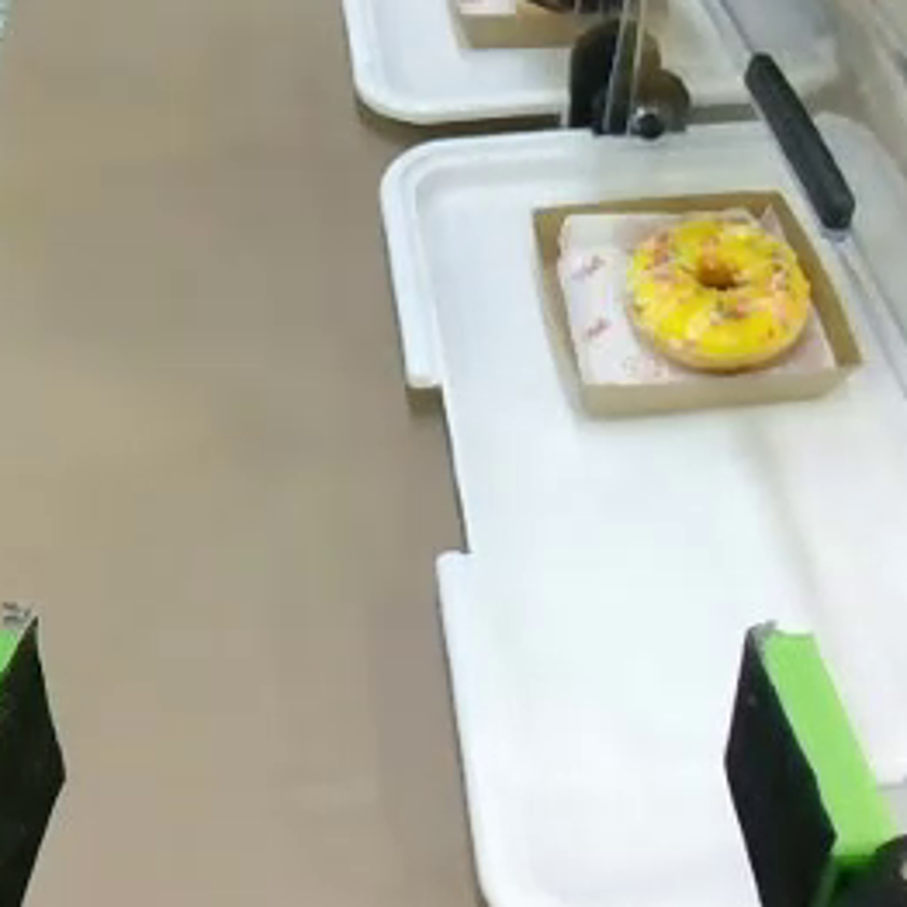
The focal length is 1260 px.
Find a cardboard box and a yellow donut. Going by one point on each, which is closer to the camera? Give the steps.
Cardboard box: at (496, 12), depth ≈ 81.2 cm
Yellow donut: at (718, 285), depth ≈ 61.6 cm
Comparison: 61.6 < 81.2
Answer: yellow donut
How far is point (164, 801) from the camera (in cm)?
47.5
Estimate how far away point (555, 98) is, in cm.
74.9
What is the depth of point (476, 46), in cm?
80.8
